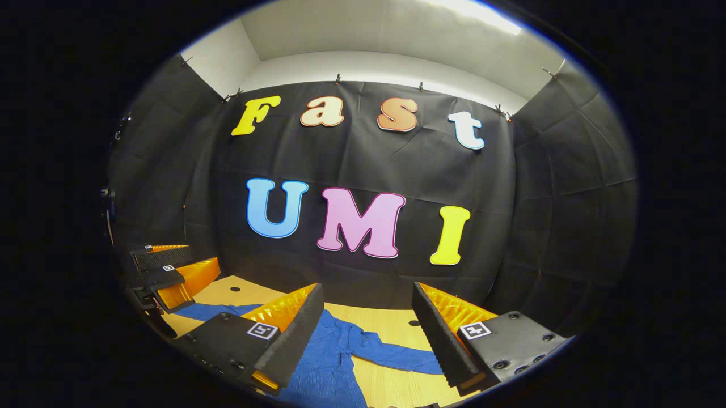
### Measure how far pixel (240, 190) and the table at (385, 317) are from each other.
around 98.2 cm

### Depth estimate for pixel (492, 125), please.
around 80.2 cm

### distance camera pixel (400, 102)
around 81.5 cm

### Give me the depth of the table at (385, 317).
around 67.3 cm

### Pixel (497, 103) or pixel (489, 161): which one is farther away from the camera?
pixel (497, 103)

### Distance of pixel (240, 190) from the lens?
around 76.1 cm

### Has pixel (374, 232) got more than 30 cm of space between it and the camera?
yes

